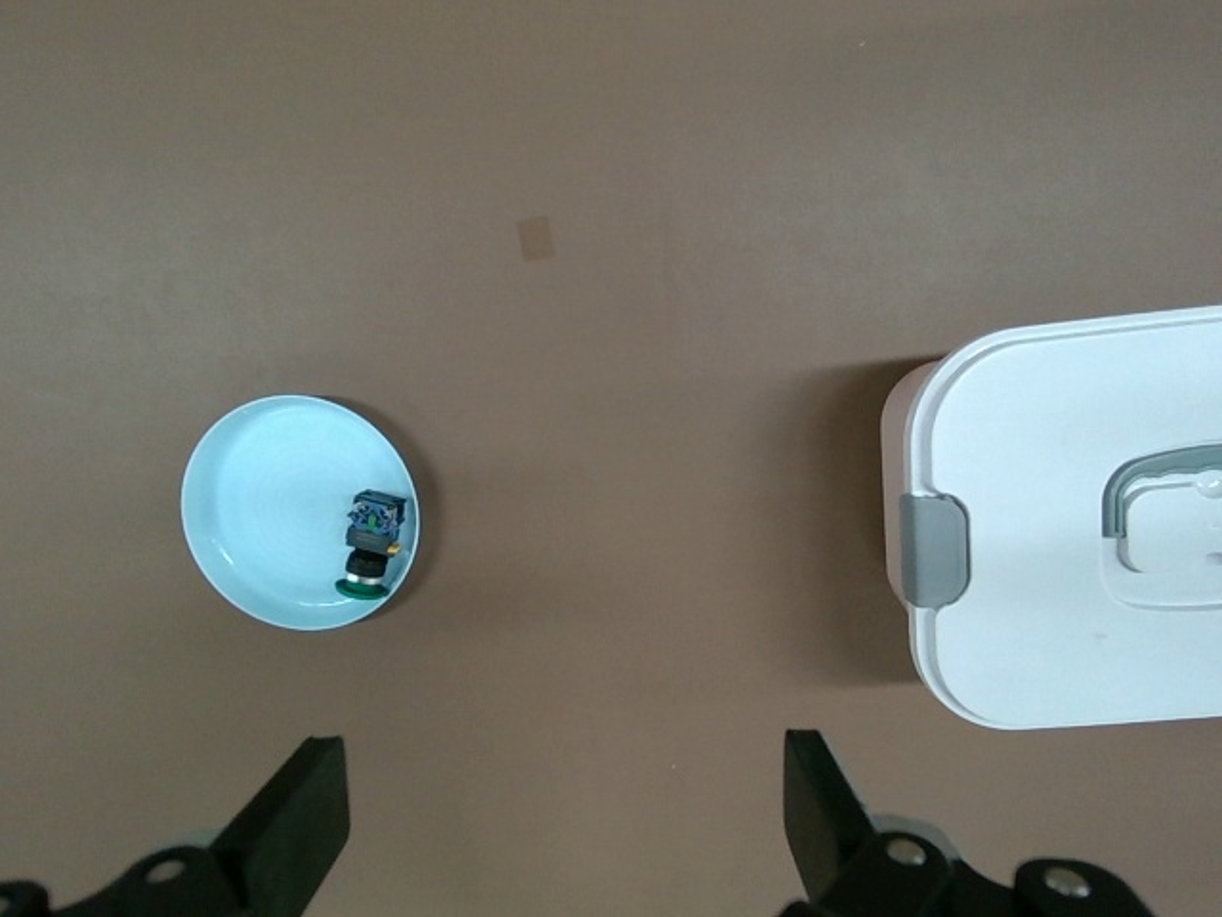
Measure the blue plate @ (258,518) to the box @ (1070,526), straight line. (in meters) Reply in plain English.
approx 0.564 m
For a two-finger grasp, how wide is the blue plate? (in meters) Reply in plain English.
It's about 0.184 m across.
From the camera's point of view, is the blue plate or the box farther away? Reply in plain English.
My answer is the blue plate.
